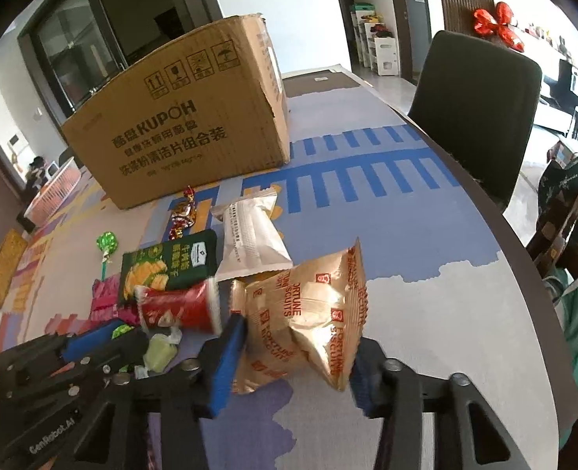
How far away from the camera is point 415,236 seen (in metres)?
0.15

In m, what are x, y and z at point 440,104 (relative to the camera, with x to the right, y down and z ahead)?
(0.408, -0.368, 0.497)

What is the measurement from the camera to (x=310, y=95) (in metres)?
0.37

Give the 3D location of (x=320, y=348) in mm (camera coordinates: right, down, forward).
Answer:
(12, 42, 83)

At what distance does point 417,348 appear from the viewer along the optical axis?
10.4 centimetres

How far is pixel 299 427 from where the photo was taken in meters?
0.09

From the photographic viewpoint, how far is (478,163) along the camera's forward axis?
0.43 metres

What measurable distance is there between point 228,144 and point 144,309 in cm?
15.6

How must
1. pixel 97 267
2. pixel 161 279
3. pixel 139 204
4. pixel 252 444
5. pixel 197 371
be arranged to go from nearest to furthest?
pixel 197 371
pixel 252 444
pixel 161 279
pixel 97 267
pixel 139 204

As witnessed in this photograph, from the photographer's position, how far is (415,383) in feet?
0.20

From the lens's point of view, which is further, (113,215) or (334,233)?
(113,215)

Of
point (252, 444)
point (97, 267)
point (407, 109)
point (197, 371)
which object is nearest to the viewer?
point (197, 371)

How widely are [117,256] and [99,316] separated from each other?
8.4 cm

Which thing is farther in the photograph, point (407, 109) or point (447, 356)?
point (407, 109)

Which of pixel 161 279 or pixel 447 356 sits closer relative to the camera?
pixel 447 356

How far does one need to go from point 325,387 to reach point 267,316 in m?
0.05

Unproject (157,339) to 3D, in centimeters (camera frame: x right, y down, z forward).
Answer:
(-8.4, 6.5, 12.7)

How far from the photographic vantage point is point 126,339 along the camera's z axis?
0.369 ft

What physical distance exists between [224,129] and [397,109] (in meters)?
0.23

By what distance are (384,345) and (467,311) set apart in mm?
55

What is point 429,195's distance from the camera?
168mm

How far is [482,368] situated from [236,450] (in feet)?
0.46

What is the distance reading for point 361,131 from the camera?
0.820 ft
